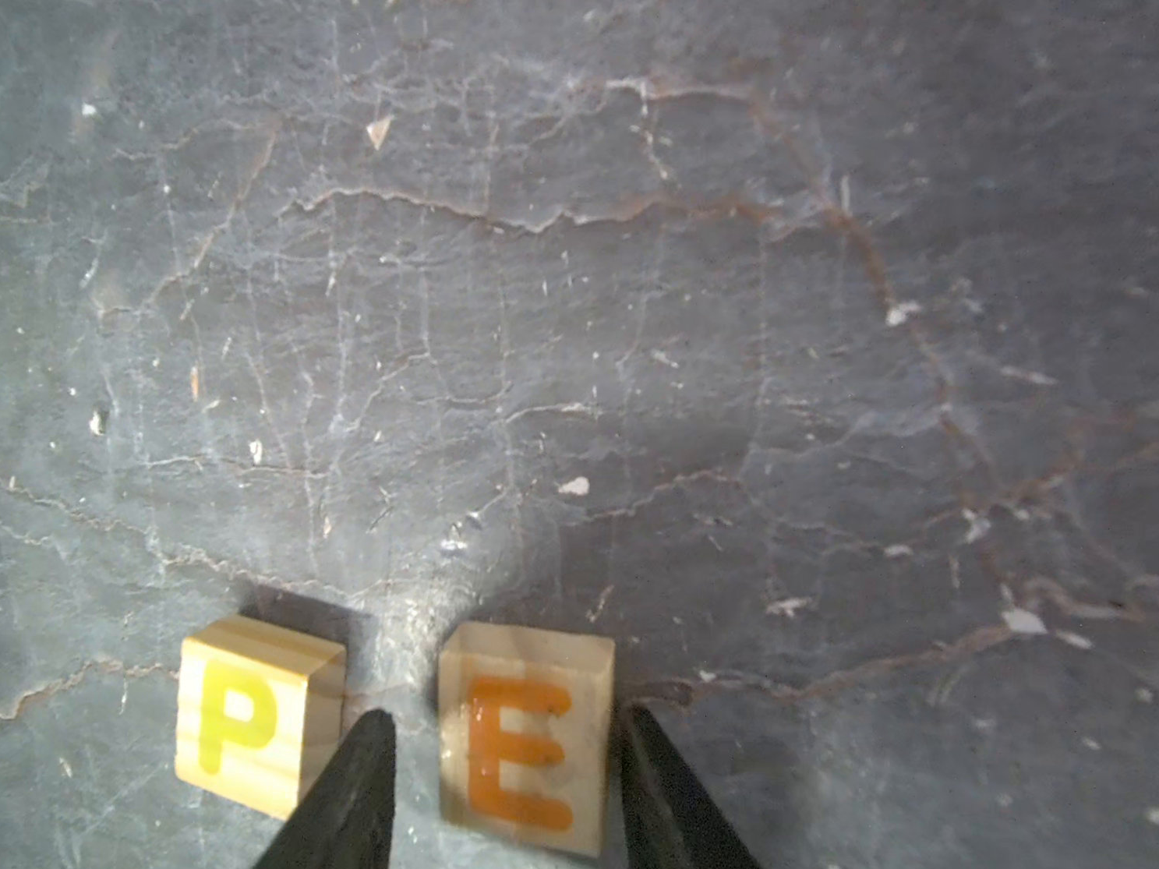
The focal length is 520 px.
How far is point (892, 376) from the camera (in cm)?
8.4
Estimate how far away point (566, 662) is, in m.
0.090
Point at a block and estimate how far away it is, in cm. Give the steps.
Pixel: (524, 683)
Opposite edges: (441, 732), (607, 744)
Span in the image = √((607 − 441)² + (744 − 732)²) = 166 px
Real span ≈ 2.9 cm
Depth = focal length × real span ÷ span in the image = 520 × 2.9 ÷ 166 = 9.1 cm
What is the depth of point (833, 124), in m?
0.084
